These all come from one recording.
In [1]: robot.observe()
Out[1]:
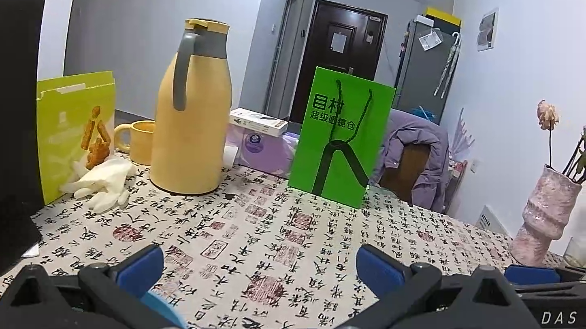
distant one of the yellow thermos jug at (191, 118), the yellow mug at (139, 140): The yellow mug
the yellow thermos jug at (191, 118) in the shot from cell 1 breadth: 5.1 inches
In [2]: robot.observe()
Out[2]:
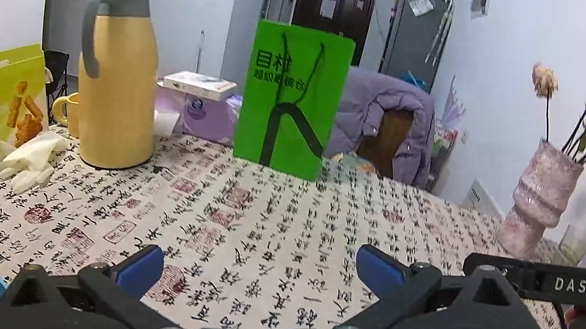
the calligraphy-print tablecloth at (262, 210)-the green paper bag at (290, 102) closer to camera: The calligraphy-print tablecloth
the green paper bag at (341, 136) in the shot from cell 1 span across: 6.8 inches
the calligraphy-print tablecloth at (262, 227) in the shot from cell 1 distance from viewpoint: 19.5 inches
